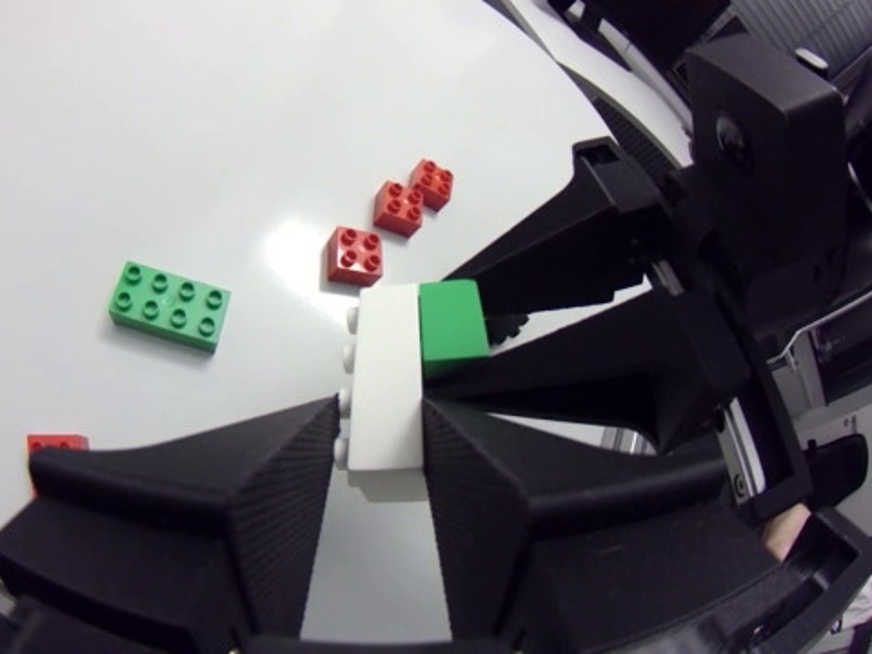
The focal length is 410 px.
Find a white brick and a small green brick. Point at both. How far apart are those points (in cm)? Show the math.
White brick: at (386, 393), depth: about 11.8 cm
Small green brick: at (453, 331), depth: about 12.3 cm
Offset across the image: about 2.7 cm
Depth offset = 12.3 - 11.8 = 0.5 cm
Total distance = sqrt(offset across the image^2 + depth offset^2) = sqrt(2.7^2 + 0.5^2) = 2.7 cm
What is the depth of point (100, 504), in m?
0.040
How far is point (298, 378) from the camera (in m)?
0.234
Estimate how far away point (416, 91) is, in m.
0.402
